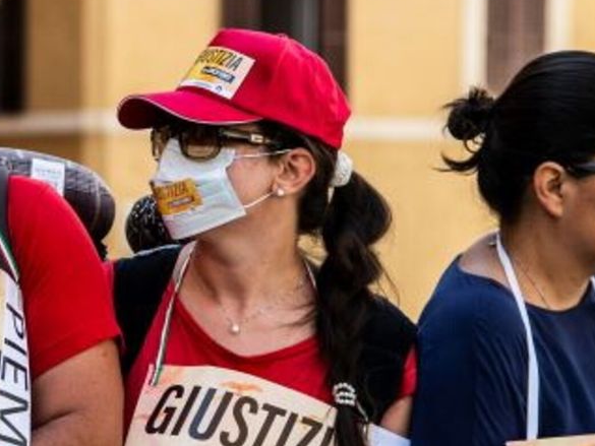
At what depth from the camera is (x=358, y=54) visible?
3266 cm

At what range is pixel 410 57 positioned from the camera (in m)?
32.7

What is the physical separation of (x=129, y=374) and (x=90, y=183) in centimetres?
89

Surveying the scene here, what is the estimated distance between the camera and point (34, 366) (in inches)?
167

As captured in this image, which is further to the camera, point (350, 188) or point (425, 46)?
point (425, 46)

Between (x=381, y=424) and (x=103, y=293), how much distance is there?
481 mm

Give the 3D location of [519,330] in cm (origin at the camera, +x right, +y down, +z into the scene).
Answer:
(35, 17, 435)

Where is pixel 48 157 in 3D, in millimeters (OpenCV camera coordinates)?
(-480, -126, 5284)

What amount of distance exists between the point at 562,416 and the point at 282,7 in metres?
28.5

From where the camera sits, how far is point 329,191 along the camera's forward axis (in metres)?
4.42

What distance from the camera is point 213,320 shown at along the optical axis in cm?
432

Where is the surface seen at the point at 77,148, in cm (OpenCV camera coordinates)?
(-257, -87, 3213)

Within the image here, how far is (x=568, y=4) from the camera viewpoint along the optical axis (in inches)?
1303

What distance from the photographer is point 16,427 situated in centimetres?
415

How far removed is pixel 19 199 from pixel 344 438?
0.63m

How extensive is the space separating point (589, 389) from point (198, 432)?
2.12ft

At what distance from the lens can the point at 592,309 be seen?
14.8 feet

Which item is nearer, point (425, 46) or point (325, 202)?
point (325, 202)

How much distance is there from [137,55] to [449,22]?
3741 mm

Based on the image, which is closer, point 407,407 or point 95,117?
point 407,407

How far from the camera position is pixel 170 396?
4.24m
